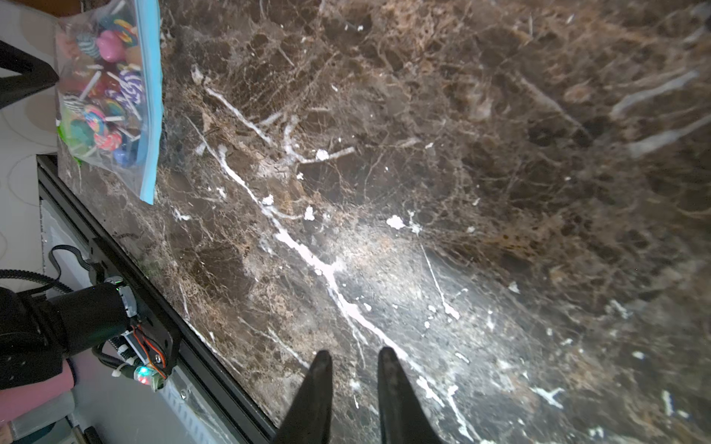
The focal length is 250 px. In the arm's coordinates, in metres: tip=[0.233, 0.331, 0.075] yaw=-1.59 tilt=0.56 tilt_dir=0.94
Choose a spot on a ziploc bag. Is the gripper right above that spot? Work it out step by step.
Ziploc bag: pixel (109, 87)
Going straight down, the gripper lands at: (404, 294)
Gap right in the picture ≈ -0.265 m
Gap up in the picture ≈ 0.139 m
Picture right, in the arm's axes = (cos(yaw), sin(yaw)) = (cos(-1.59), sin(-1.59)) = (-0.019, -1.000)
Picture up, in the arm's axes = (-sin(yaw), cos(yaw)) = (1.000, -0.019)
Move = gap right × picture right + gap up × picture up = -0.265 × (-0.019, -1.000) + 0.139 × (1.000, -0.019) = (0.144, 0.262) m
Target = tip + move = (0.233, 0.331) + (0.144, 0.262) = (0.377, 0.593) m
Distance to move = √(0.144² + 0.262²) = 0.299 m
Lined up (within 0.02 m)? 0.299 ≥ 0.02, so no
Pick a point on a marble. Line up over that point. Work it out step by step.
Marble: pixel (435, 176)
Going straight down, the gripper lands at: (404, 294)
Gap right in the picture ≈ 0.015 m
Gap up in the picture ≈ 0.066 m
Picture right, in the arm's axes = (cos(yaw), sin(yaw)) = (cos(-1.59), sin(-1.59)) = (-0.019, -1.000)
Picture up, in the arm's axes = (-sin(yaw), cos(yaw)) = (1.000, -0.019)
Move = gap right × picture right + gap up × picture up = 0.015 × (-0.019, -1.000) + 0.066 × (1.000, -0.019) = (0.066, -0.016) m
Target = tip + move = (0.233, 0.331) + (0.066, -0.016) = (0.299, 0.315) m
Distance to move = √(0.066² + (-0.016)²) = 0.068 m
Lined up to begin with (within 0.02 m)? 0.068 ≥ 0.02, so no
